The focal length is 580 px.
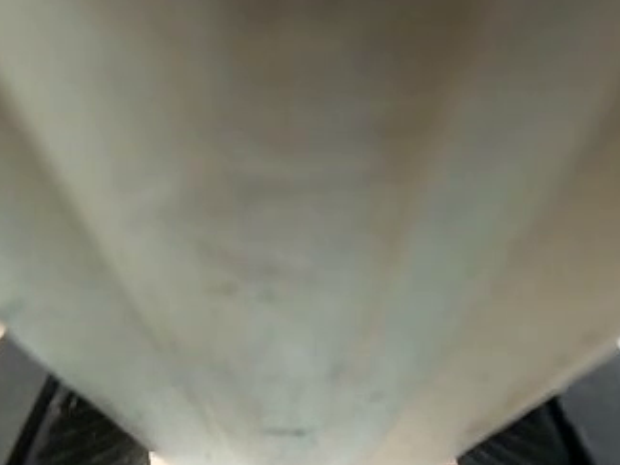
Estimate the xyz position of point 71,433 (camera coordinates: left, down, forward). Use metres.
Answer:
(0.026, 0.022, 0.063)

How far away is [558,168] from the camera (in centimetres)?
3.8

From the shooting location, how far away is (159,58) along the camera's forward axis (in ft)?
0.155

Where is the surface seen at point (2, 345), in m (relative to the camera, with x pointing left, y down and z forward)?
(0.035, 0.013, 0.066)

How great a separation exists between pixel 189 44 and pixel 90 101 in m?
0.011

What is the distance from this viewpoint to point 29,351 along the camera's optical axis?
2.47 inches

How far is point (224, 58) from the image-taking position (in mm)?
40

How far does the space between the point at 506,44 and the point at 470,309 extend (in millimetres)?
22

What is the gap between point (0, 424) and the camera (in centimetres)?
5.8

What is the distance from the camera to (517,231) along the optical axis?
0.042 m

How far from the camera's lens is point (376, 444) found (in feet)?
0.232

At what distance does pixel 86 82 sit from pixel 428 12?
2.9 centimetres

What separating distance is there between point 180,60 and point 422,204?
2.3cm

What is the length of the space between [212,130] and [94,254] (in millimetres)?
22

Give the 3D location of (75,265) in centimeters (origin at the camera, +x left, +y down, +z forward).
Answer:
(2.3, 0.3, 5.6)

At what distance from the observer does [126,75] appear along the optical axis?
0.048 m

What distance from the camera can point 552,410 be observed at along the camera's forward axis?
5.2 cm
